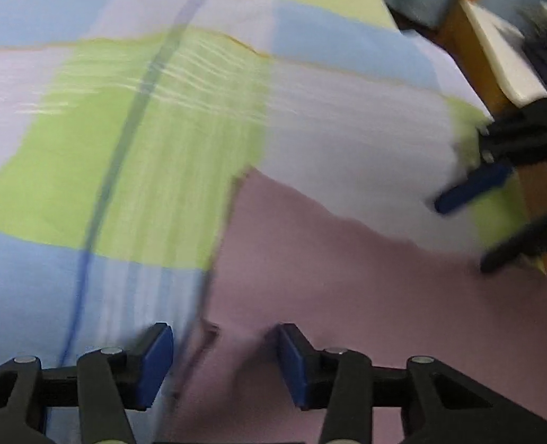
### Estimate the distance from the camera to point (161, 231). Answer in cm. Digits only.
17.1

### Estimate the distance from the camera to point (360, 249). Answer in cm. Digits only.
19.6

### Estimate the distance from the camera to point (83, 21). Answer in cm. Digits only.
25.0

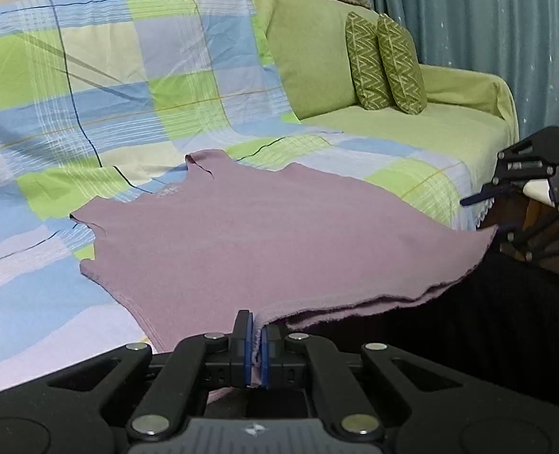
### Estimate the distance from the camera to point (357, 46). Answer in cm. Digits only.
109.9

### Estimate the distance from the camera to point (305, 241). Answer in cm. Digits only.
33.9

### Estimate the distance from the camera to point (83, 237). Answer in cm. Digits only.
39.1

